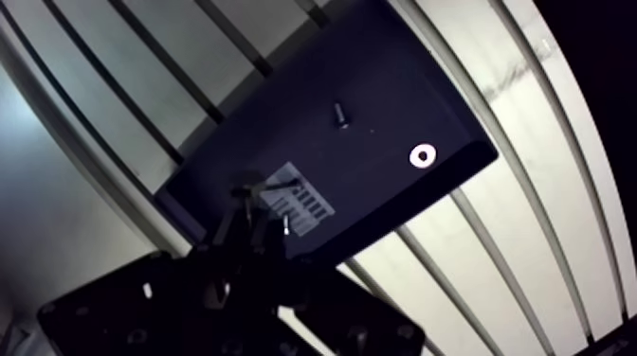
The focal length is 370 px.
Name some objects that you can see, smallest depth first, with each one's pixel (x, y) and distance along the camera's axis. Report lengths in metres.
1. dark blue tray: [364, 112], 0.230 m
2. metal bolt: [342, 122], 0.230 m
3. white ring: [431, 152], 0.235 m

